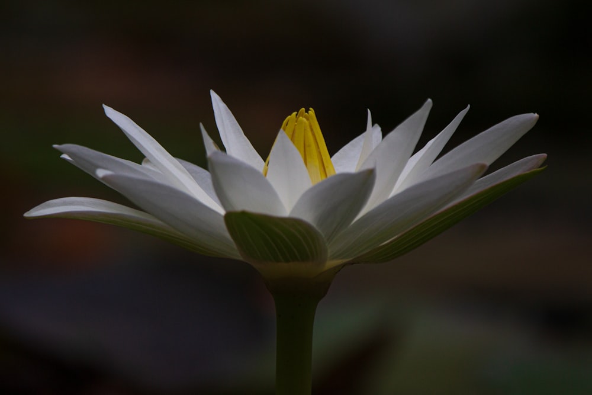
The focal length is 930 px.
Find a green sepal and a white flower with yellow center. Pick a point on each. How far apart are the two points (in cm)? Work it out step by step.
Green sepal: at (442, 221), depth: about 19.7 cm
White flower with yellow center: at (302, 191), depth: about 20.1 cm
Offset across the image: about 3.0 cm
Depth offset = 20.1 - 19.7 = 0.4 cm
Distance = sqrt(offset across the image^2 + depth offset^2) = sqrt(3.0^2 + 0.4^2) = 3.0 cm
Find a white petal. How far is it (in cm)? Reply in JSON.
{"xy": [115, 218], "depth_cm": 20.2}
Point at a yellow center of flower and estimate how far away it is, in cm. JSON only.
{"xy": [308, 144], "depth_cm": 21.9}
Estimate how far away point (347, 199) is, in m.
0.18
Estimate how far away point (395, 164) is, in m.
0.20
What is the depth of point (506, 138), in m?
0.20
